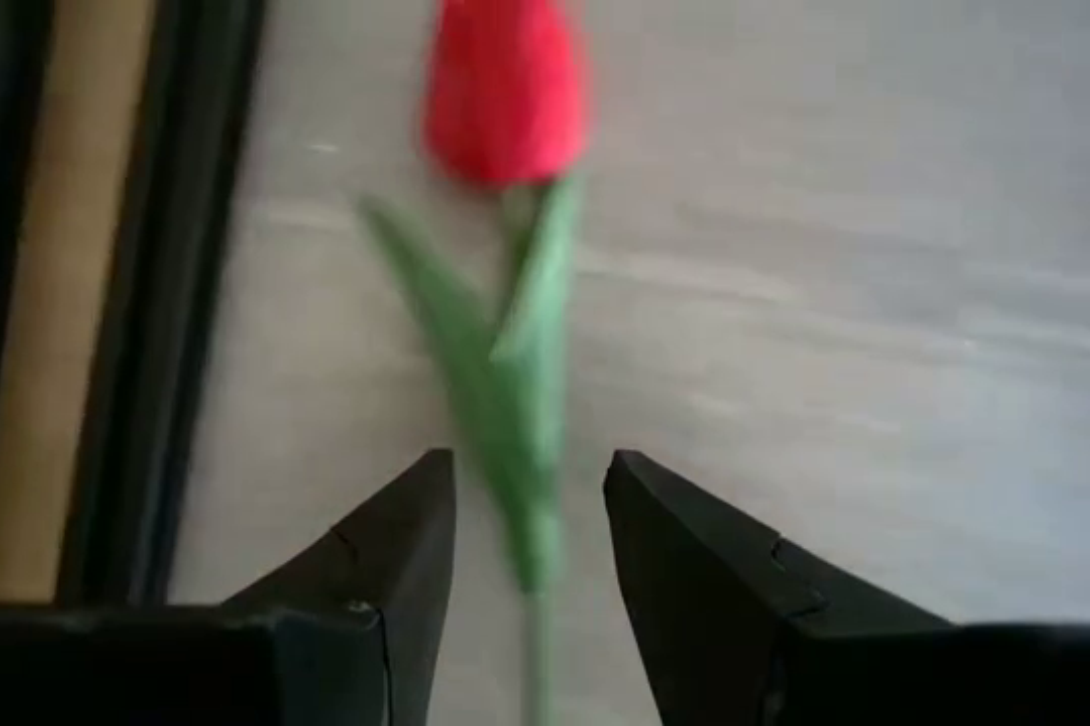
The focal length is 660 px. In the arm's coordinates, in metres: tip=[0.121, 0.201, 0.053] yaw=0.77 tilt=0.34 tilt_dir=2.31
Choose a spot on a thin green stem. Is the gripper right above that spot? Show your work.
Thin green stem: at (537, 464)
Going straight down, the gripper lands at: (498, 452)
Offset right in the image ≈ 0.009 m
Offset up in the image ≈ -0.003 m
Image right, in the arm's axes = (cos(yaw), sin(yaw)) = (cos(0.77), sin(0.77)) = (0.718, 0.696)
Image up, in the arm's axes = (-sin(yaw), cos(yaw)) = (-0.696, 0.718)
Move = offset right × image right + offset up × image up = 0.009 × (0.718, 0.696) + (-0.003) × (-0.696, 0.718) = (0.009, 0.004) m
New position = tip + move = (0.121, 0.201) + (0.009, 0.004) = (0.130, 0.205) m
Distance to move = √(0.009² + 0.004²) = 0.010 m
Lined up (within 0.02 m)? 0.010 < 0.02, so yes
